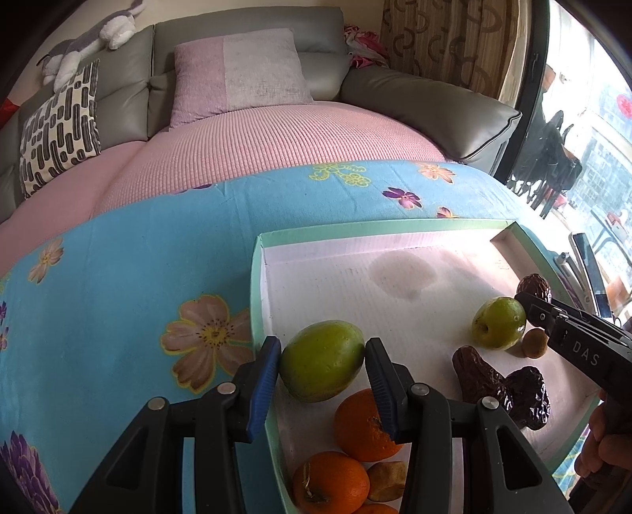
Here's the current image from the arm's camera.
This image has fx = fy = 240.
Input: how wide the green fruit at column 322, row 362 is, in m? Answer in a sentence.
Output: From the image, the width of the green fruit at column 322, row 362 is estimated at 0.046 meters.
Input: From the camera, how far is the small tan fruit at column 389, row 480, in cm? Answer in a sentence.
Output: The small tan fruit at column 389, row 480 sits 8.2 centimeters from the camera.
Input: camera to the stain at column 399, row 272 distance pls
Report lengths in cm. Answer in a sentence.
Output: The z-distance from the camera to the stain at column 399, row 272 is 19.0 centimeters.
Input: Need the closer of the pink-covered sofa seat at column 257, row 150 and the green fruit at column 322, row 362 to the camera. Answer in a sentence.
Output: In the depth comparison of the pink-covered sofa seat at column 257, row 150 and the green fruit at column 322, row 362, the closer one is the green fruit.
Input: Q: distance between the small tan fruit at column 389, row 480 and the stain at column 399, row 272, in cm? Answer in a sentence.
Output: The straight-line distance between the small tan fruit at column 389, row 480 and the stain at column 399, row 272 is 15.1 centimeters.
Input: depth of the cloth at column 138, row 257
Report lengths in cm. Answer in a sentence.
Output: The cloth at column 138, row 257 lies at roughly 18.4 centimeters from the camera.
